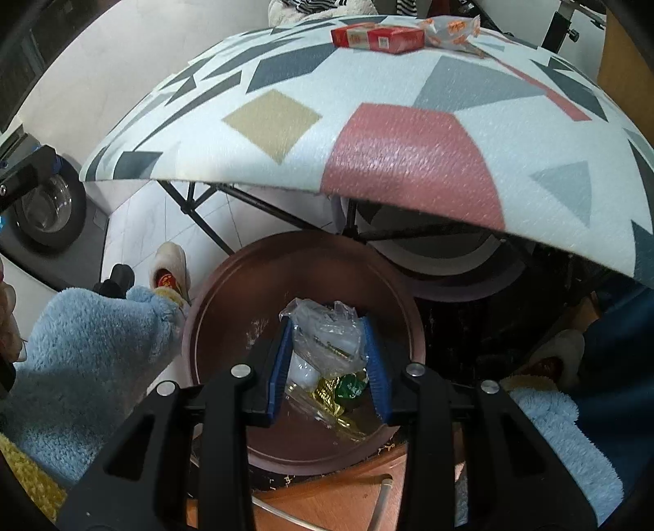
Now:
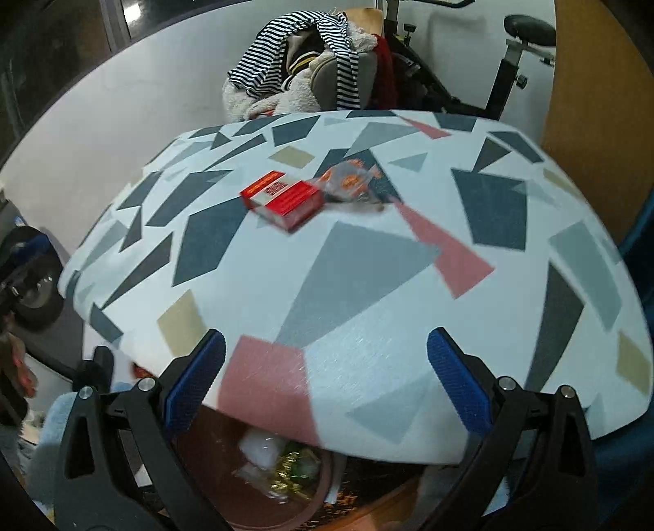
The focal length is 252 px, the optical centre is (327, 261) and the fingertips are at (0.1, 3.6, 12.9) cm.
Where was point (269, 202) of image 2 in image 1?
[370, 30]
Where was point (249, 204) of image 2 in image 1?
[343, 38]
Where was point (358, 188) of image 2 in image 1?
[459, 37]
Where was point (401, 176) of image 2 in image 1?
[489, 49]
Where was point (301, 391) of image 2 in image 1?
[465, 151]
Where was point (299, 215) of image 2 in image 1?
[405, 43]
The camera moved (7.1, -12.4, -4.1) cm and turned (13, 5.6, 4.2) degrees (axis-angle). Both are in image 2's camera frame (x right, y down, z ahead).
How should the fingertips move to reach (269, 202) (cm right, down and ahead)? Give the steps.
Same point in image 1: (370, 30)
Lens distortion: too large to triangulate
Depth ≈ 25.8 cm
Right of the camera ≈ -6.2 cm
Down from the camera ≈ -6.3 cm
From the fingertips = (right, down, depth) - fingertips = (-6.2, -6.3, 25.8) - (0.1, 3.6, 12.9) = (-6.3, -9.9, 12.9) cm
Between the fingers? no
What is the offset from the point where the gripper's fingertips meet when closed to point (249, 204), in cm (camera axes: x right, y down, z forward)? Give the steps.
Same point in image 1: (343, 38)
Lens distortion: too large to triangulate
Depth ≈ 28.4 cm
Right of the camera ≈ -9.2 cm
Down from the camera ≈ -6.8 cm
From the fingertips = (right, down, depth) - fingertips = (-9.2, -6.8, 28.4) - (0.1, 3.6, 12.9) = (-9.3, -10.4, 15.5) cm
Between the fingers? no
